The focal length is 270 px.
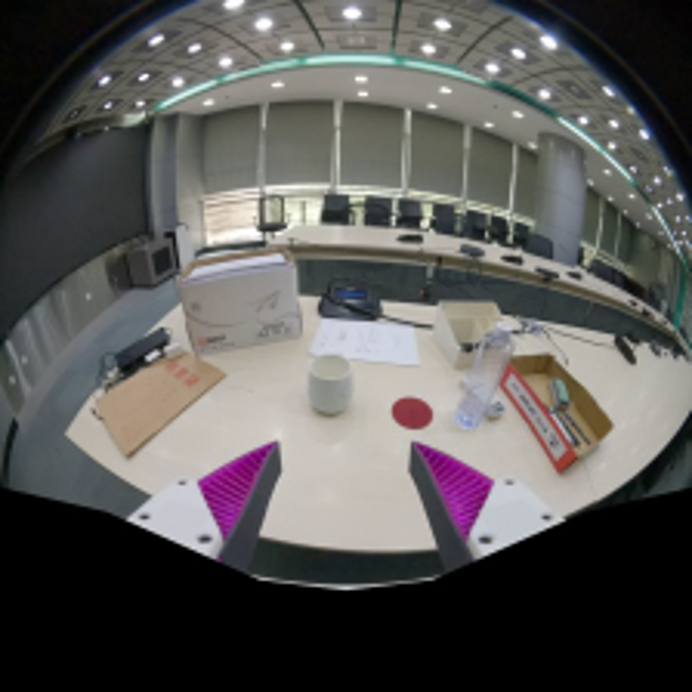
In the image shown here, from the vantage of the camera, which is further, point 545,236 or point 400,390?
point 545,236

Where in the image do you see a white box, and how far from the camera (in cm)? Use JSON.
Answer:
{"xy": [242, 301], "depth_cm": 65.0}

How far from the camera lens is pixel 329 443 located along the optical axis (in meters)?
0.483

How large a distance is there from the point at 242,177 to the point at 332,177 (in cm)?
169.4

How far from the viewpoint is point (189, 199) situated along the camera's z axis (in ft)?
11.829

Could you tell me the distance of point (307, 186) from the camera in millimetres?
4359

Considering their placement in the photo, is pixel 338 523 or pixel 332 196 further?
pixel 332 196

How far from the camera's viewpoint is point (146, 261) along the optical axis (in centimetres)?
286.0

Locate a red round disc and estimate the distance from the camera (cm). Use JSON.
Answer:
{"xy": [415, 412], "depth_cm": 55.7}

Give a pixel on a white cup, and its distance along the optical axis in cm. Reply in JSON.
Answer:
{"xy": [332, 384], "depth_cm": 49.3}

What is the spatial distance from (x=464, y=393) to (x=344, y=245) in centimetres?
163.1

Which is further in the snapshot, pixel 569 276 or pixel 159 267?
pixel 159 267

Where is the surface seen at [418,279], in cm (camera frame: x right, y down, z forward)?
(55.6, -51.0, 202.9)

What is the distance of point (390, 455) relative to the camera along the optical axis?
46.4 centimetres

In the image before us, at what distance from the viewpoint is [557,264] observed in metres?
2.312

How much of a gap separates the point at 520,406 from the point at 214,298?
2.644ft

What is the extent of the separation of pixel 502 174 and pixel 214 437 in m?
6.424

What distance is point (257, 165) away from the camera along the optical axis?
12.982ft

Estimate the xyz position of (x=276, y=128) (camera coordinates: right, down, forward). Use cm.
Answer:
(-130.8, -397.2, 359.4)

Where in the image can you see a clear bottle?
(486, 375)

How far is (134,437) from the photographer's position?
41.7cm

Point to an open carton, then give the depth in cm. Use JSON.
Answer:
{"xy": [560, 403], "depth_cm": 53.0}
